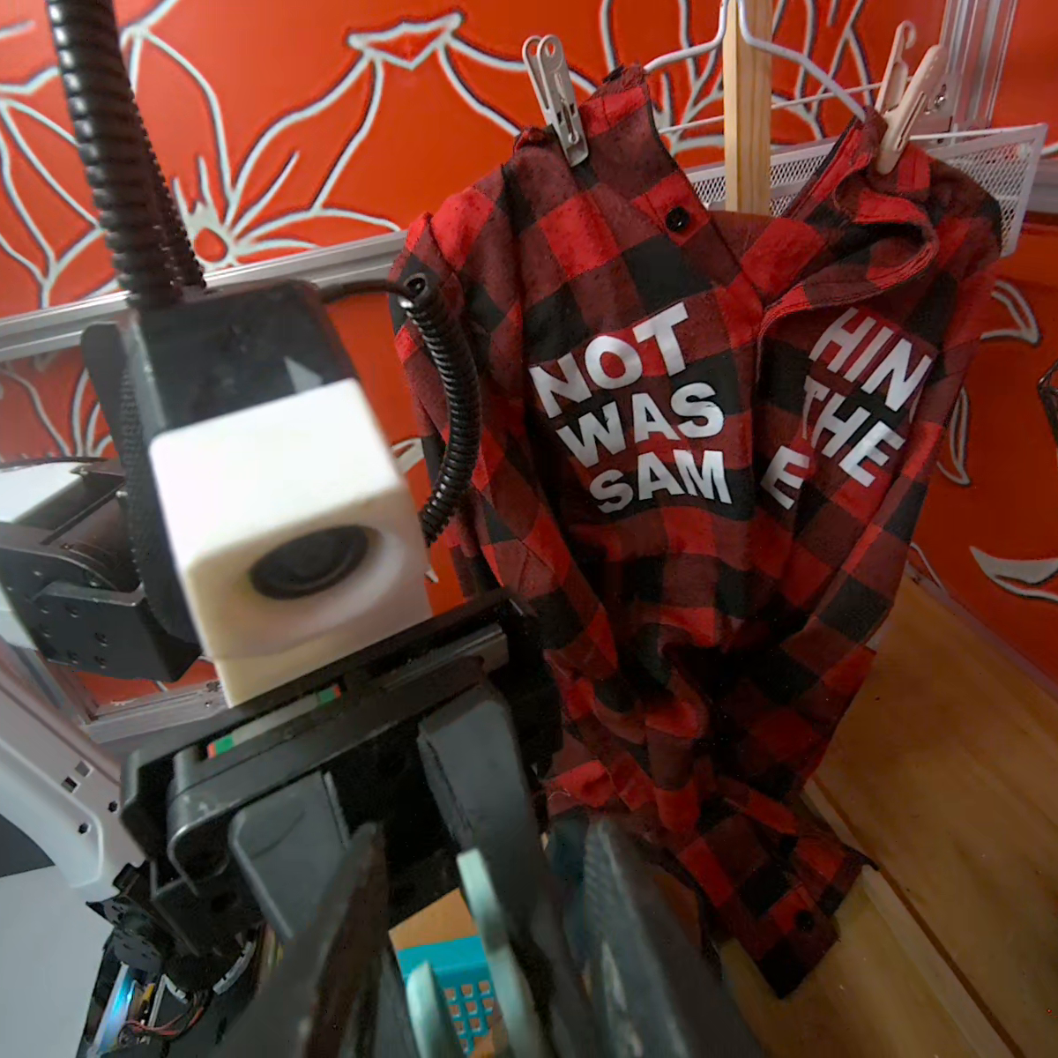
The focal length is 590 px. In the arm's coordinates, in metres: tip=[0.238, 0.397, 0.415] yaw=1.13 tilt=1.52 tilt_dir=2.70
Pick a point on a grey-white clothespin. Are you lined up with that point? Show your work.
Grey-white clothespin: pixel (555, 101)
Spot straight below the gripper: (508, 926)
Offset right in the image ≈ 0.045 m
Offset up in the image ≈ 0.300 m
Image right, in the arm's axes = (cos(yaw), sin(yaw)) = (cos(1.13), sin(1.13)) = (0.427, 0.904)
Image up, in the arm's axes = (-sin(yaw), cos(yaw)) = (-0.904, 0.427)
Move = offset right * image right + offset up * image up = 0.045 * (0.427, 0.904) + 0.300 * (-0.904, 0.427) = (-0.252, 0.169) m
New position = tip + move = (0.238, 0.397) + (-0.252, 0.169) = (-0.014, 0.566) m
Length of the move = sqrt((-0.252)^2 + 0.169^2) = 0.303 m
Lined up (within 0.02 m)? 0.303 >= 0.02, so no
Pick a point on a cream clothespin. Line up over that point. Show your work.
Cream clothespin: pixel (898, 101)
Spot straight below the gripper: (508, 926)
Offset right in the image ≈ 0.247 m
Offset up in the image ≈ 0.350 m
Image right, in the arm's axes = (cos(yaw), sin(yaw)) = (cos(1.13), sin(1.13)) = (0.427, 0.904)
Image up, in the arm's axes = (-sin(yaw), cos(yaw)) = (-0.904, 0.427)
Move = offset right * image right + offset up * image up = 0.247 * (0.427, 0.904) + 0.350 * (-0.904, 0.427) = (-0.211, 0.373) m
New position = tip + move = (0.238, 0.397) + (-0.211, 0.373) = (0.027, 0.770) m
Length of the move = sqrt((-0.211)^2 + 0.373^2) = 0.429 m
Lined up before the move (within 0.02 m)? 0.429 >= 0.02, so no
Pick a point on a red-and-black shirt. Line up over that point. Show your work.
Red-and-black shirt: pixel (670, 596)
Spot straight below the gripper: (508, 926)
Offset right in the image ≈ 0.109 m
Offset up in the image ≈ 0.301 m
Image right, in the arm's axes = (cos(yaw), sin(yaw)) = (cos(1.13), sin(1.13)) = (0.427, 0.904)
Image up, in the arm's axes = (-sin(yaw), cos(yaw)) = (-0.904, 0.427)
Move = offset right * image right + offset up * image up = 0.109 * (0.427, 0.904) + 0.301 * (-0.904, 0.427) = (-0.226, 0.227) m
New position = tip + move = (0.238, 0.397) + (-0.226, 0.227) = (0.012, 0.624) m
Length of the move = sqrt((-0.226)^2 + 0.227^2) = 0.320 m
Lined up before the move (within 0.02 m)? 0.320 >= 0.02, so no
